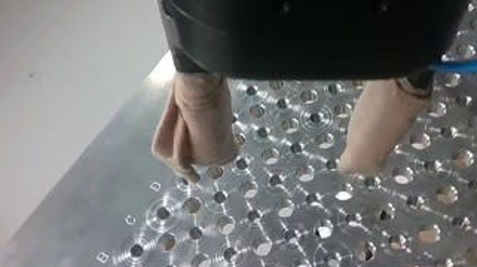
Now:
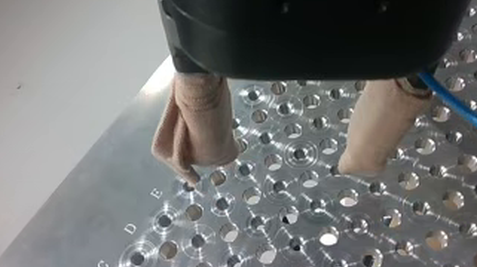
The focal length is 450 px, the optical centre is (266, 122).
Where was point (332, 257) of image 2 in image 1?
[326, 249]
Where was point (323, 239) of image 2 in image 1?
[317, 232]
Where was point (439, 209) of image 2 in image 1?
[433, 204]
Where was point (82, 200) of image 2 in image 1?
[83, 193]
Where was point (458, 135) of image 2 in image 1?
[453, 130]
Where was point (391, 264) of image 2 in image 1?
[383, 257]
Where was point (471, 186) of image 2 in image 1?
[465, 180]
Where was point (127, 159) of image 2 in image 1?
[127, 153]
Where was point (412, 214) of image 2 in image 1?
[406, 208]
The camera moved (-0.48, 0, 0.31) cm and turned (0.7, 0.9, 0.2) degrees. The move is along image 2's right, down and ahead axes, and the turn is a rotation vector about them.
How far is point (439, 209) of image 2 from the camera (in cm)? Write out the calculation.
In image 1: (433, 204)
Lens distortion: small
Corrected for the turn = (433, 204) rotated by (-0.7, -0.9, -0.2) degrees = (426, 209)
Disparity in x = 426 − 439 = -13 px
Pixels from centre = 426 − 266 = 160 px
Depth = (focal length × move right − pixels from centre × move ahead) / disparity = (450 × (-0.48) − 160 × 0.31) / (-13) = (-216 − 49.6) / (-13) = -265.6 / (-13) = 20.4 cm
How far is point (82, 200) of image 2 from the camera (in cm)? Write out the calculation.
In image 1: (83, 193)
Lens distortion: small
Corrected for the turn = (83, 193) rotated by (-0.7, -0.9, -0.2) degrees = (75, 200)
Disparity in x = 75 − 82 = -7 px, too small to triangulate
Estimated depth ≈ 22.4 cm
